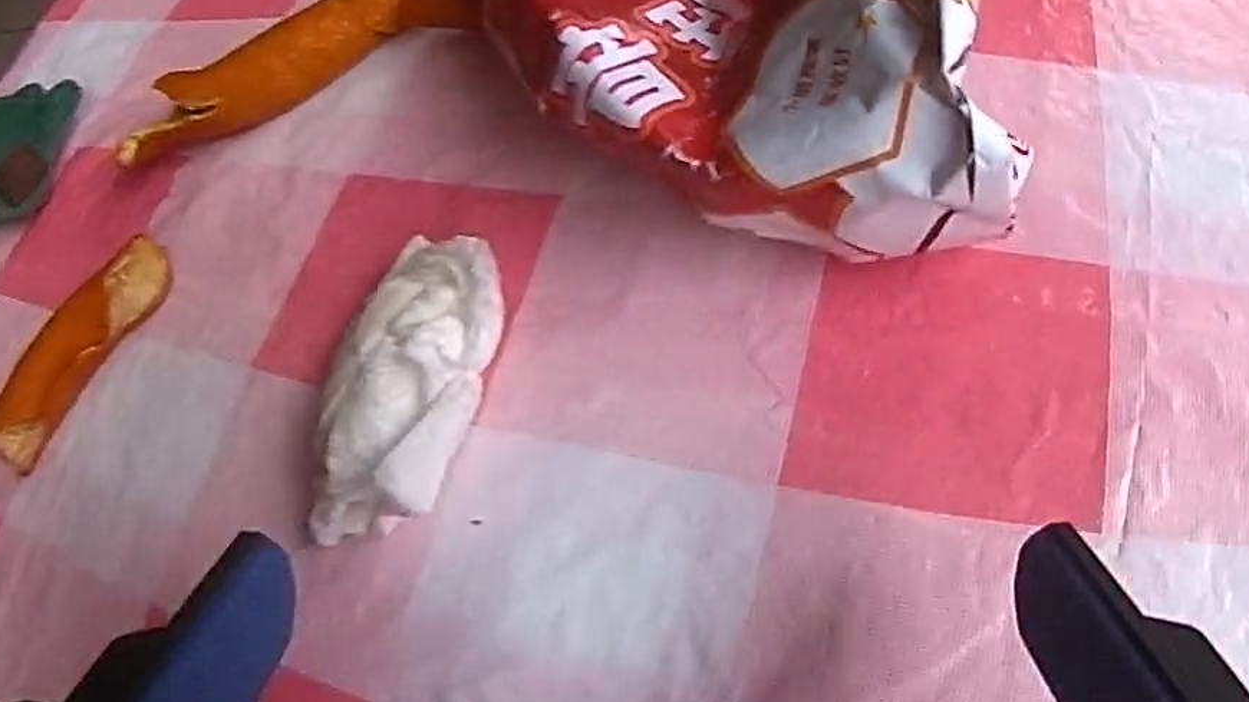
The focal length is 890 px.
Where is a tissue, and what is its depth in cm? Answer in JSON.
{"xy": [408, 381], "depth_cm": 14.7}
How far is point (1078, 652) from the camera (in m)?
0.088
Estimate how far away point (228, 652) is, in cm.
8.8
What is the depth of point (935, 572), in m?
0.131
